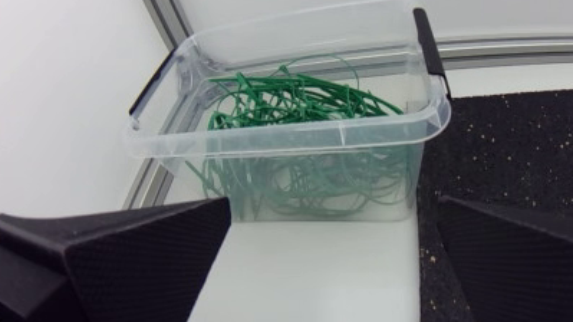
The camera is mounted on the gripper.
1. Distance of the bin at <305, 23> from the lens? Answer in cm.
34.5cm.
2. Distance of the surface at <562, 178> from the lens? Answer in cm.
27.1cm.
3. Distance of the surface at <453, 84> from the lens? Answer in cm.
43.7cm.
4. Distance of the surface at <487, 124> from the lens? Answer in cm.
35.5cm.
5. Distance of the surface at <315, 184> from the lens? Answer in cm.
29.1cm.
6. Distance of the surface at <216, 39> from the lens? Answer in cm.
38.8cm.
